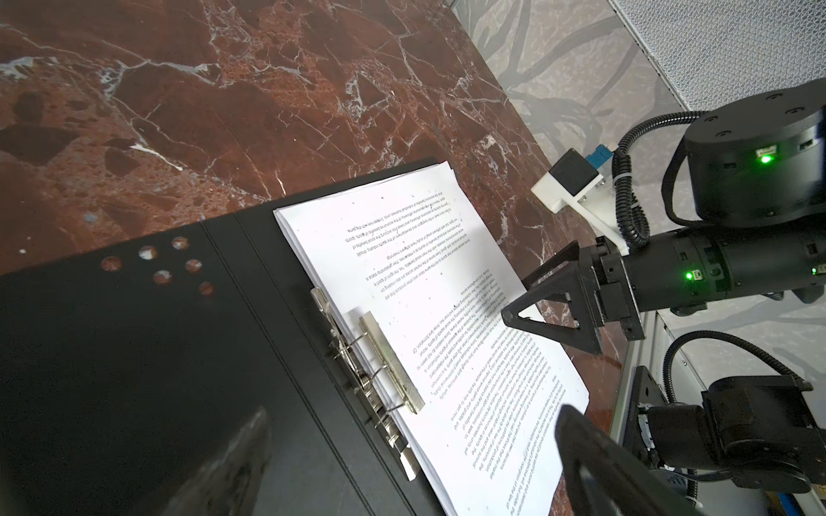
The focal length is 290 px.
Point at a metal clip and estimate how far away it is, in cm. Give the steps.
Pixel: (388, 362)
Endpoints: (364, 314), (419, 410)
Span in pixels = sqrt((419 - 364)^2 + (410 - 314)^2) = 111 px
True span ≈ 7.0 cm
Distance = focal length * true span / span in pixels = 290 * 7.0 / 111 = 18.3 cm
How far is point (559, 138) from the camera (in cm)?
60.4
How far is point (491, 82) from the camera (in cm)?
57.1
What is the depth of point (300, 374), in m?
0.177
